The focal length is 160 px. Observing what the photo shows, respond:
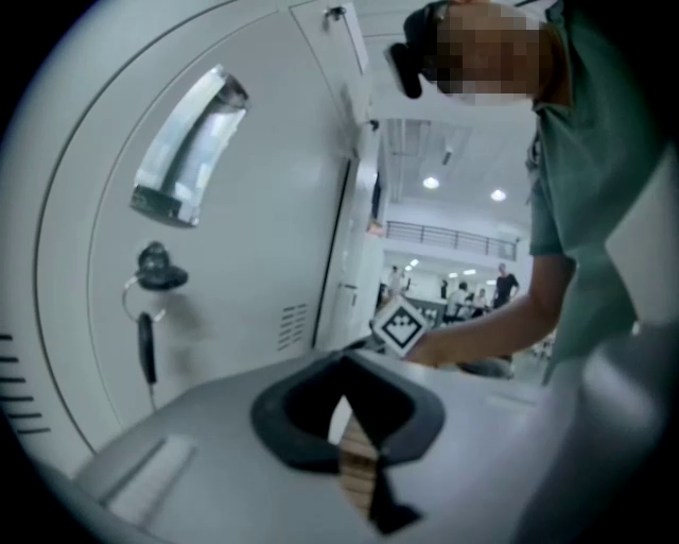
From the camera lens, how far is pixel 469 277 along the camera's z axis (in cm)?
503.5

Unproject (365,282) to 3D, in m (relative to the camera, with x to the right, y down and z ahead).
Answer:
(0.087, 0.036, 0.572)

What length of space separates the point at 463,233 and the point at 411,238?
2018 millimetres

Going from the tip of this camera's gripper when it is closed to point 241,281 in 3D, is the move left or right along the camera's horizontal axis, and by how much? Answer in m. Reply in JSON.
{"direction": "left", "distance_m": 0.093}

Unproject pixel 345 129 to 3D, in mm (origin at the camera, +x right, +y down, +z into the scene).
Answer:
(8, -283, 254)

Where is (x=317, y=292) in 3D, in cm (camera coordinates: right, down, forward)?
(-4.2, 3.7, 28.1)

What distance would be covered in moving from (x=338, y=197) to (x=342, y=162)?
0.231 ft

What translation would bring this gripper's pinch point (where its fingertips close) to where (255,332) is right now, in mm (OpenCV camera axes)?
(-95, 7, 35)

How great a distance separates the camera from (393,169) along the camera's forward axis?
451.5 centimetres

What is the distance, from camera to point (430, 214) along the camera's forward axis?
17.884 ft

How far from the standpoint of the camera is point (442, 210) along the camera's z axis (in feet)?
17.377

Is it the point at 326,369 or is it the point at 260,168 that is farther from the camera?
the point at 260,168

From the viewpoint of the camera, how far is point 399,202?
19.146 feet

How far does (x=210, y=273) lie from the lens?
0.096 meters

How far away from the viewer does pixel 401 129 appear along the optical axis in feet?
9.779

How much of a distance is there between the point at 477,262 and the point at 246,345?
22.836 ft

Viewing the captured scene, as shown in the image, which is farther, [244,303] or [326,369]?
[244,303]

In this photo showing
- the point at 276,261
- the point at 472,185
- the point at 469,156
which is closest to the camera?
the point at 276,261

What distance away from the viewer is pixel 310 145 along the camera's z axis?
0.171 meters

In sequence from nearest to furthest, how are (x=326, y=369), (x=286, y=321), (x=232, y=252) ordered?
1. (x=326, y=369)
2. (x=232, y=252)
3. (x=286, y=321)

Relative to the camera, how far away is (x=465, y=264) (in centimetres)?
502.8

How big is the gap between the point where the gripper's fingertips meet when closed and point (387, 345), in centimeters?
15.1

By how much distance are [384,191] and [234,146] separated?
20.095ft

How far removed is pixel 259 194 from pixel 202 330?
0.391 feet

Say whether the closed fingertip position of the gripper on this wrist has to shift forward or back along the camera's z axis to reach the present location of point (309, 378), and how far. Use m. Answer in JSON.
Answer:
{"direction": "back", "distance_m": 0.038}

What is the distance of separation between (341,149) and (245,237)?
0.841ft

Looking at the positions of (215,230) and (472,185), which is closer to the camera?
(215,230)
